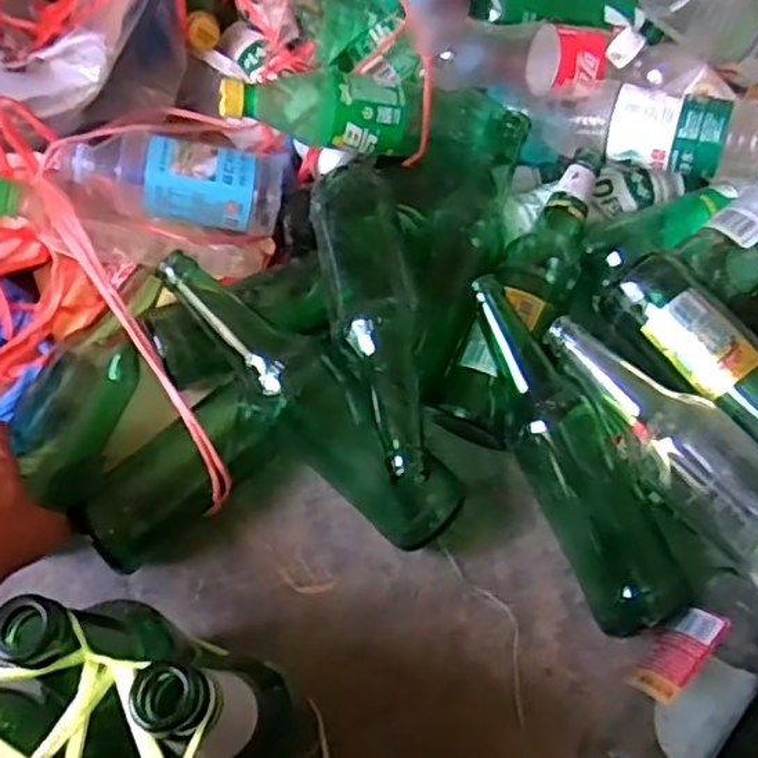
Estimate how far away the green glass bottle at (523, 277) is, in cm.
62.1
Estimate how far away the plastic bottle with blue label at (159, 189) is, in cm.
63.1
